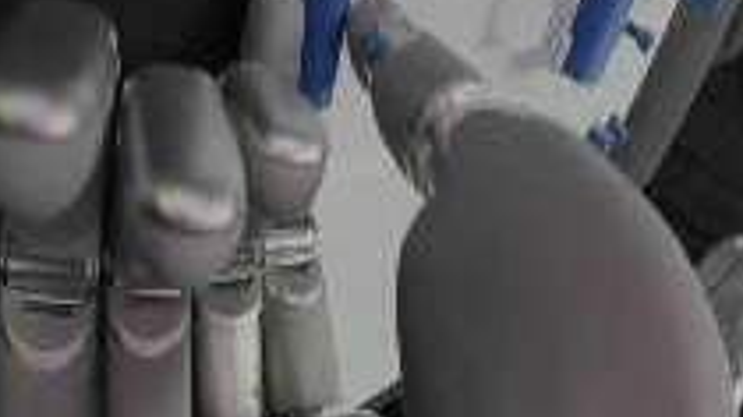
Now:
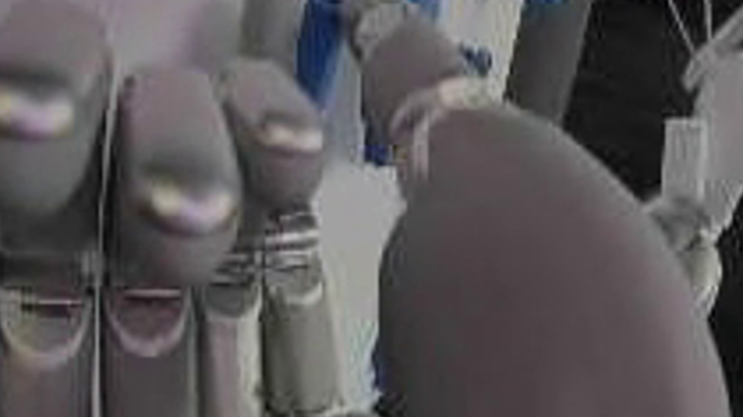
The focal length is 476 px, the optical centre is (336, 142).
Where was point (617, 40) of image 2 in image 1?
[719, 113]
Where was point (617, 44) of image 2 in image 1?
[719, 117]
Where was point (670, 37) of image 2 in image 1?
out of view
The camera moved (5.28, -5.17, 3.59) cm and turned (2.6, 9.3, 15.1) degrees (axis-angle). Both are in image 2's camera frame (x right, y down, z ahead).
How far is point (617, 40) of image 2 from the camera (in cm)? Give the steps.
Same point in image 1: (719, 113)
Lens distortion: too large to triangulate
Depth ~ 203.8 cm
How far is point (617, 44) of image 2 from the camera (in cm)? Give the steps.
Same point in image 1: (719, 117)
Lens distortion: too large to triangulate
Depth ~ 200.5 cm
